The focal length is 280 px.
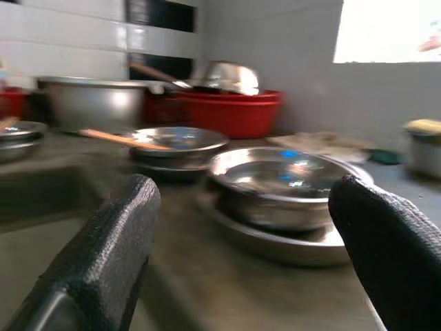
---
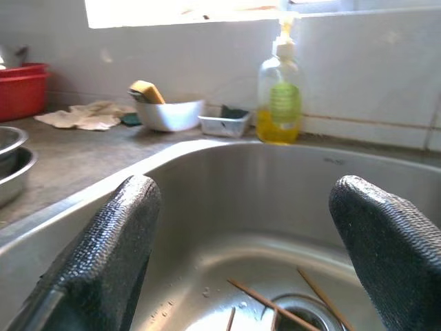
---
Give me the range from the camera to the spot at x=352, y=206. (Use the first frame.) 8.5 centimetres.
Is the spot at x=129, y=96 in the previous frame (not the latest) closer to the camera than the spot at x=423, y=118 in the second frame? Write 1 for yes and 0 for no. 0
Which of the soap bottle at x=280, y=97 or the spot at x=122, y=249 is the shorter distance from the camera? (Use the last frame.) The spot at x=122, y=249.
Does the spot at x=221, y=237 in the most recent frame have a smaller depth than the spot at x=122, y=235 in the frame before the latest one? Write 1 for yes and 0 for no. 0
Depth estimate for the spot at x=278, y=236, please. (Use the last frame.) 49.1 centimetres.
